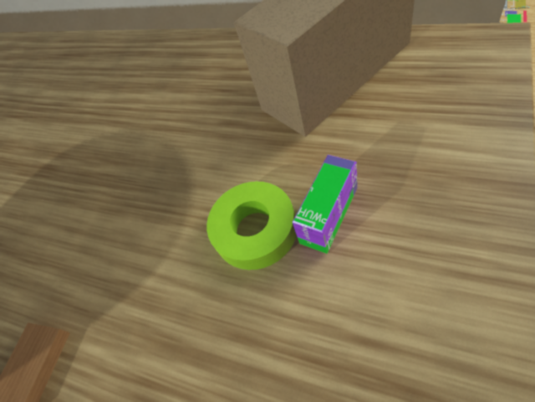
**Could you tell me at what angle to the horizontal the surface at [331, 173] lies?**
0 degrees

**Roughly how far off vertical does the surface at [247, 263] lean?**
2 degrees

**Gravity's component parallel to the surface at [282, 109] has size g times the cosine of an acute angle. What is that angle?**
0 degrees

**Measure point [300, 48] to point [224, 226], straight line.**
147 mm

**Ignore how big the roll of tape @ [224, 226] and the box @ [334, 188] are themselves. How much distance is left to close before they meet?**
5 mm

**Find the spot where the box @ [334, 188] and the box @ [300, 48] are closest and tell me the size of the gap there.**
57 mm

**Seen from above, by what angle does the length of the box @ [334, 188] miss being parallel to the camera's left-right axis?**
62 degrees

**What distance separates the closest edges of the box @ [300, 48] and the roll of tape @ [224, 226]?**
68 mm

